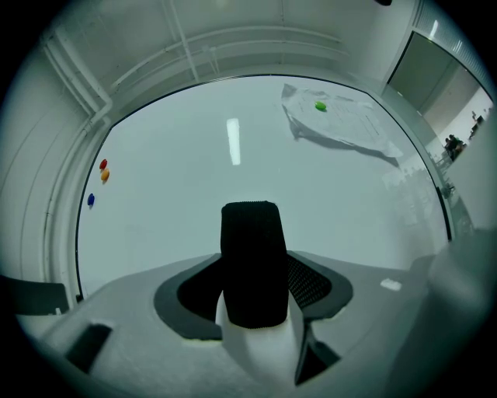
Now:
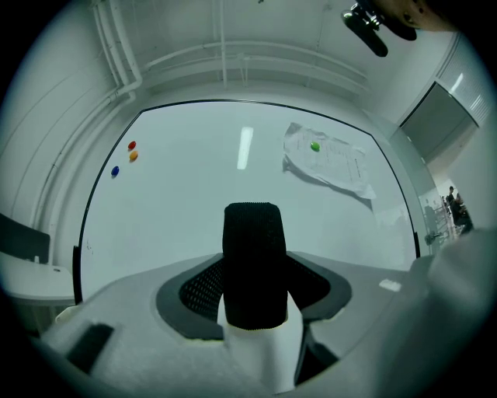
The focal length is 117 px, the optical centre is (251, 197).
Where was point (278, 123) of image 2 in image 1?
[267, 91]
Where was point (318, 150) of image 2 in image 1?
[325, 110]
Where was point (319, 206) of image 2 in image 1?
[354, 175]
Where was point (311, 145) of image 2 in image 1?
[316, 106]
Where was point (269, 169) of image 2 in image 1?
[277, 140]
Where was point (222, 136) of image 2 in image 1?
[202, 118]
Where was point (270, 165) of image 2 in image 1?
[276, 136]
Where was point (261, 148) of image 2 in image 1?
[257, 119]
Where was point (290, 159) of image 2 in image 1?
[300, 123]
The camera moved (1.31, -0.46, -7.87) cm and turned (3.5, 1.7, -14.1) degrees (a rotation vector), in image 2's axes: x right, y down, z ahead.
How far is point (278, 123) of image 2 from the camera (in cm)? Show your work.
Same point in image 1: (267, 91)
Lens distortion: too large to triangulate
Depth by eye ≈ 33.7 cm
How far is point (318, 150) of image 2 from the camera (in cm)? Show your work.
Same point in image 1: (325, 110)
Lens distortion: too large to triangulate
Depth by eye ≈ 30.6 cm
